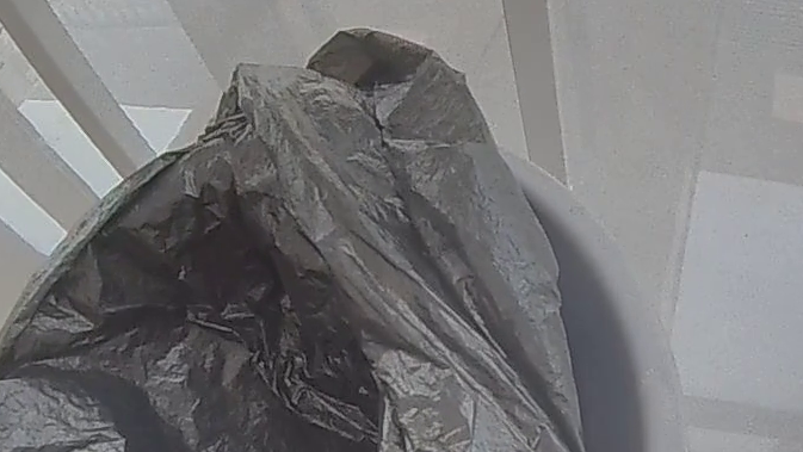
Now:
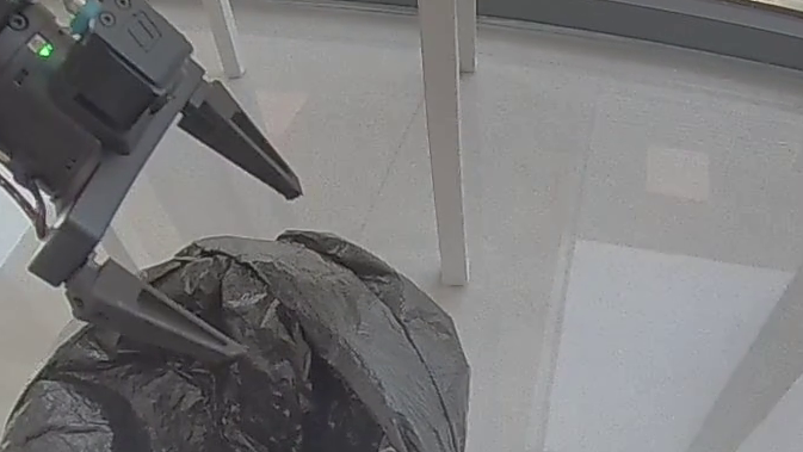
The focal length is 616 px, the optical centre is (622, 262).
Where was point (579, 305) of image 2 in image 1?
[715, 241]
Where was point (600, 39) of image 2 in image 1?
out of view
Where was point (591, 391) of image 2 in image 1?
[732, 359]
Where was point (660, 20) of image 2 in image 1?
out of view
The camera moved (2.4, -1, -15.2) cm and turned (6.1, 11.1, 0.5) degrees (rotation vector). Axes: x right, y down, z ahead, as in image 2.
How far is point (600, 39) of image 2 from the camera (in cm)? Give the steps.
In image 1: out of view, so can't triangulate
Estimated depth ≈ 92.1 cm
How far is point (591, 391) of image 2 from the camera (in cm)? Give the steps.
In image 1: (732, 359)
Lens distortion: small
Without the rotation = (732, 359) rotated by (-6.1, -11.1, -0.5) degrees = (614, 425)
Parallax in y = 425 - 391 = 34 px
Pixels from centre = 425 - 262 = 163 px
Depth = (focal length · move down - pixels from centre · move ahead) / parallax = (616 · (-1) - 163 · (-15.2)) / 34 = (-616 - (-2477.6)) / 34 = 1861.6 / 34 = 54.8 cm
